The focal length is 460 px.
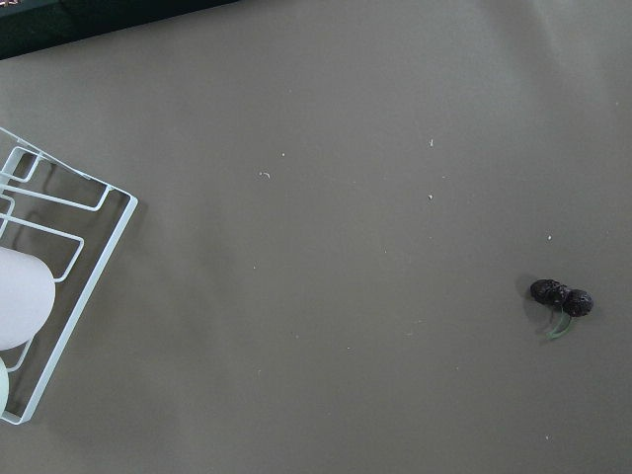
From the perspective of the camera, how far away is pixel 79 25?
458 mm

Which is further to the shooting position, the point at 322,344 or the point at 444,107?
the point at 444,107

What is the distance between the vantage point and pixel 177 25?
0.474m

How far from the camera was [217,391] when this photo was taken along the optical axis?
0.413m

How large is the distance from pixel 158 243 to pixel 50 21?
9.61 inches

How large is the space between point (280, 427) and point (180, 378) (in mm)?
100

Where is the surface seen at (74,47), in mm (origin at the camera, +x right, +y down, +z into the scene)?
(-249, -198, 471)

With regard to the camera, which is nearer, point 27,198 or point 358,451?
point 358,451

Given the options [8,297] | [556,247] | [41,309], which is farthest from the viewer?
[556,247]

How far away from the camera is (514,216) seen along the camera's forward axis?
17.19 inches

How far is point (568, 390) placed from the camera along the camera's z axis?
41.0 cm

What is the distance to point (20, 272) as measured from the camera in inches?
12.76

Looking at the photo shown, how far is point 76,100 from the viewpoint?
1.512ft

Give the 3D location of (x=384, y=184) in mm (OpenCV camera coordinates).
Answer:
(66, -54, 443)

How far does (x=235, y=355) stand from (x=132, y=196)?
178 millimetres

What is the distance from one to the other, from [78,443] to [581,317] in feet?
1.533

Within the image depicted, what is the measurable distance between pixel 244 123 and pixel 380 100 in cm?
13.7

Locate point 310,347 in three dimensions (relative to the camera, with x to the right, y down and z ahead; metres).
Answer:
(-0.005, 0.098, 0.418)

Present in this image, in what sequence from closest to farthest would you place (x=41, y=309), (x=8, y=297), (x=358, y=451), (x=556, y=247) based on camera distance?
(x=8, y=297) < (x=41, y=309) < (x=358, y=451) < (x=556, y=247)

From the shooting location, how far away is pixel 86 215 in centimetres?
43.9

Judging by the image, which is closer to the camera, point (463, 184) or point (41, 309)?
point (41, 309)

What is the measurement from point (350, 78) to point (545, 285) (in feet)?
0.888

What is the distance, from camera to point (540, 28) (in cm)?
47.0
